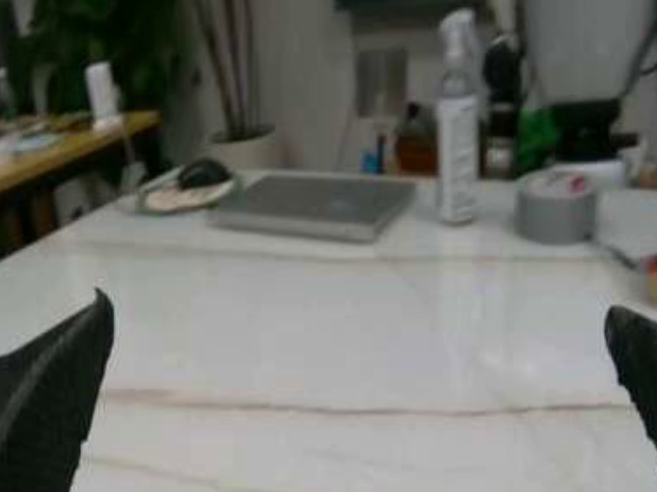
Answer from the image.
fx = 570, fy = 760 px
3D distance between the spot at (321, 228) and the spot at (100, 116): 143.1 centimetres
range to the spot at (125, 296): 80.9 centimetres
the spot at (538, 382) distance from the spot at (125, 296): 56.1 centimetres
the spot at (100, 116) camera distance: 202.2 centimetres
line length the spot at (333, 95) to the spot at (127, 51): 109.0 centimetres
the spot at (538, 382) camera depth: 54.2 centimetres
